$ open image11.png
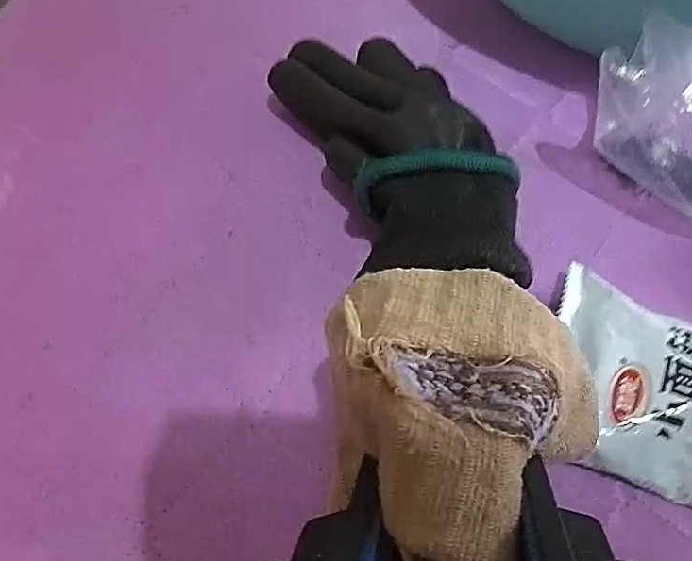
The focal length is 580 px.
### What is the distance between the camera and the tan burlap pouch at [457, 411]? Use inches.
3.9 in

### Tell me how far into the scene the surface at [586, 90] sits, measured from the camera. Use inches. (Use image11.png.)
10.3 in

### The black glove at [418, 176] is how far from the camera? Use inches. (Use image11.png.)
7.4 in

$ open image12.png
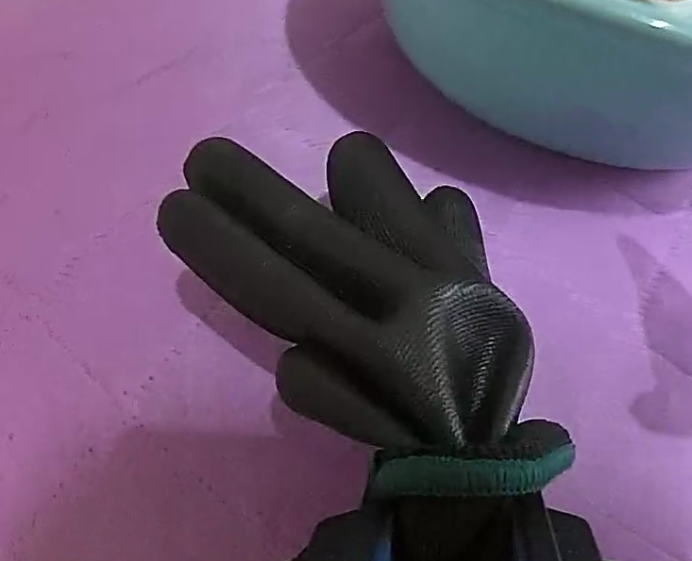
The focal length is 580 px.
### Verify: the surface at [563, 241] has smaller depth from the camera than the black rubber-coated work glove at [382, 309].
no

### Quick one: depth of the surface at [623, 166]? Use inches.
8.2 in

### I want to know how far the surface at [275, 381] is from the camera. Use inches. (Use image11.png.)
7.9 in

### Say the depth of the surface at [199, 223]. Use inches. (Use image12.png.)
5.4 in

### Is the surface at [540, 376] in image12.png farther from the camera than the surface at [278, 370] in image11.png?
no

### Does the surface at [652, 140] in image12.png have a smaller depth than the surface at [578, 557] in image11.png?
no

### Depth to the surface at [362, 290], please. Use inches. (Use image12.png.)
5.0 in

